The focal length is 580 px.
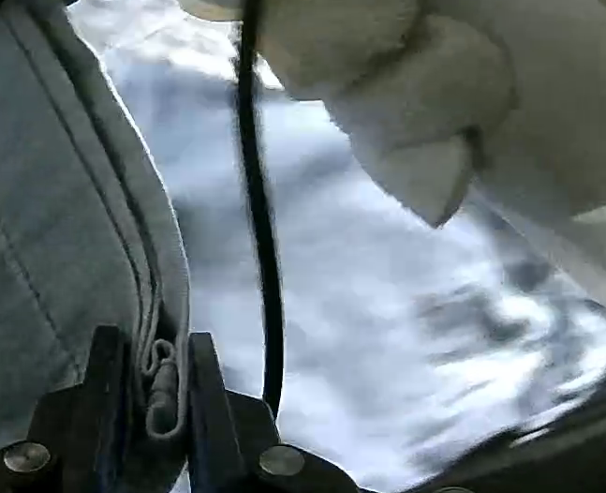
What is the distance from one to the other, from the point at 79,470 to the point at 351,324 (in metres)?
0.238

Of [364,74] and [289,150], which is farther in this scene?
[289,150]

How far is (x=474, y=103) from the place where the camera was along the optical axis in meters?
0.100

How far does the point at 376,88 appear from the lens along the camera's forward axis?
103 mm

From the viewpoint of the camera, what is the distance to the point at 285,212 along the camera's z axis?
1.044 feet

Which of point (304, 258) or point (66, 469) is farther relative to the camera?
point (304, 258)

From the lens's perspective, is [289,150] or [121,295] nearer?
[121,295]

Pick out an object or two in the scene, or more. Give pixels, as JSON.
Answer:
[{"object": "white glove", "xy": [507, 24]}, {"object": "light blue pants", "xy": [38, 212]}, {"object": "black cord", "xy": [254, 166]}]

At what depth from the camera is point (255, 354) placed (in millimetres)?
266

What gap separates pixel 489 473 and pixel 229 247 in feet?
0.639

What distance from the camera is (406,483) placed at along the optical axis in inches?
10.76

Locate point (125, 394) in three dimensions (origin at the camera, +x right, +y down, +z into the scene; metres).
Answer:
(-0.030, 0.026, 0.096)

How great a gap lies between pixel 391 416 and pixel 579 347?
0.621 feet

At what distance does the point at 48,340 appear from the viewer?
4.41 inches

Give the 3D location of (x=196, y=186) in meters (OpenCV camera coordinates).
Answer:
(-0.057, -0.032, 0.303)

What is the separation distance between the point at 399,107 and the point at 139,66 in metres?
0.274

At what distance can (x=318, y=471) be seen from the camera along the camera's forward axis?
0.075 m

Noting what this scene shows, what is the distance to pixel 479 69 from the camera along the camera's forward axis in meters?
0.097
